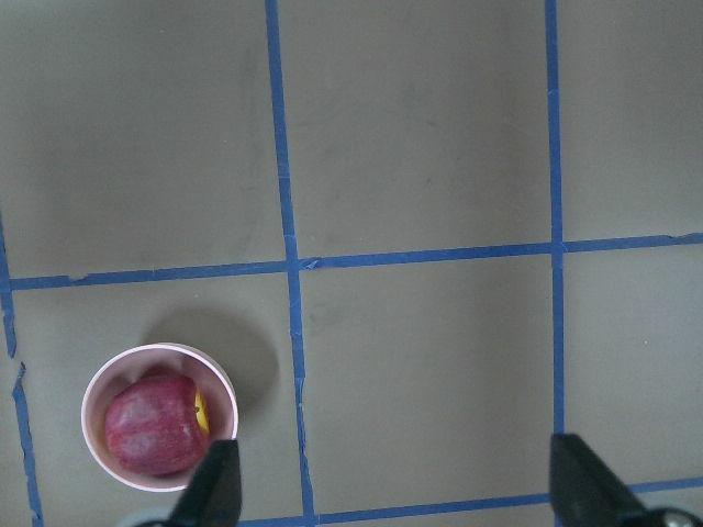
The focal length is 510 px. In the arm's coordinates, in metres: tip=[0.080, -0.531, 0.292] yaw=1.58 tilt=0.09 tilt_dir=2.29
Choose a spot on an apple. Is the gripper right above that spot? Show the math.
Apple: at (157, 433)
Going straight down, the gripper lands at: (349, 315)
Offset right in the image ≈ -0.148 m
Offset up in the image ≈ -0.075 m
Image right, in the arm's axes = (cos(yaw), sin(yaw)) = (cos(1.58), sin(1.58)) = (-0.009, 1.000)
Image up, in the arm's axes = (-sin(yaw), cos(yaw)) = (-1.000, -0.009)
Move = offset right · image right + offset up · image up = -0.148 · (-0.009, 1.000) + (-0.075) · (-1.000, -0.009) = (0.076, -0.147) m
Goal = tip + move = (0.080, -0.531) + (0.076, -0.147) = (0.156, -0.678) m
Distance to move = √(0.076² + (-0.147)²) = 0.165 m
Lined up (within 0.02 m)? 0.165 ≥ 0.02, so no
